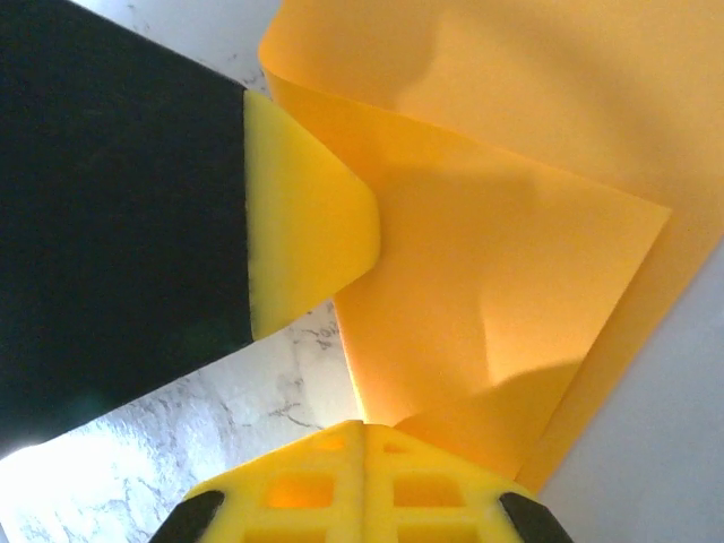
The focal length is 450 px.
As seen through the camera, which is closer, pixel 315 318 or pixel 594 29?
pixel 594 29

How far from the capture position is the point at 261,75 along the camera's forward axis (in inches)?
4.45

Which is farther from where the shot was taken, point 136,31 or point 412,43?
point 136,31

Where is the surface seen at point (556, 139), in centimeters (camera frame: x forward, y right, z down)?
(7.7, 3.4, -2.3)

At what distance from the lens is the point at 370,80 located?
0.096 meters

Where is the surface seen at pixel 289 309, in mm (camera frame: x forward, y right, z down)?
(65, -11, 5)

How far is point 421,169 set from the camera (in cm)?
8.9

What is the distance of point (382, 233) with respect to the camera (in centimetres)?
9.3

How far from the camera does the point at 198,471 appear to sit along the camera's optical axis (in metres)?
0.131

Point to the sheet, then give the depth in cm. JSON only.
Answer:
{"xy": [509, 283], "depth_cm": 8.0}

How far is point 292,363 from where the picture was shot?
110 mm

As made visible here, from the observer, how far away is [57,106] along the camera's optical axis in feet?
0.168

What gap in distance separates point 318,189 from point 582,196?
44 mm

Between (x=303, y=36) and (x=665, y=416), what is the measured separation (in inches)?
4.19

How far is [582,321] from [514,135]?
3.5cm

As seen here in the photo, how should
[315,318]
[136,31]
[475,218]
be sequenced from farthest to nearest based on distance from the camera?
[136,31], [315,318], [475,218]

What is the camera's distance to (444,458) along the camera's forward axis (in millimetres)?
74

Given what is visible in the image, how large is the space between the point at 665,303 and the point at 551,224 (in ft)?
0.069
